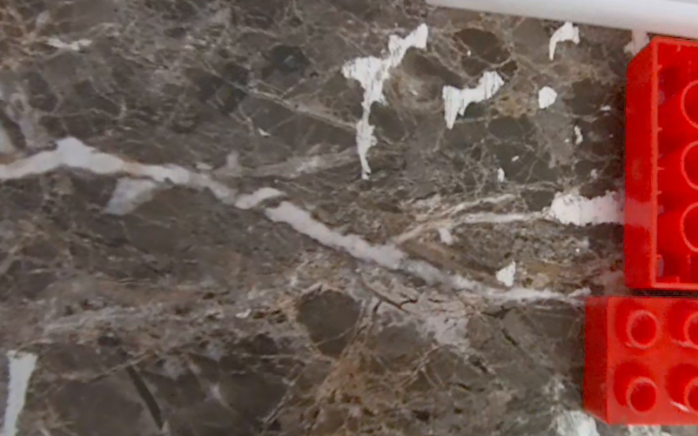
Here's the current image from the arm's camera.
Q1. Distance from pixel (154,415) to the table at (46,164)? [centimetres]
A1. ~6.7 centimetres.

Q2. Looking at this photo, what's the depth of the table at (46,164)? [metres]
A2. ~0.177 metres.

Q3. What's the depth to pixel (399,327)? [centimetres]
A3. ~16.6 centimetres.

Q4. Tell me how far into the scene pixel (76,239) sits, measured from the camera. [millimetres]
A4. ~175 millimetres.

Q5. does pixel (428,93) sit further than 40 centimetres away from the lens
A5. No.

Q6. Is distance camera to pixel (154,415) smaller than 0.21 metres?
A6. Yes.

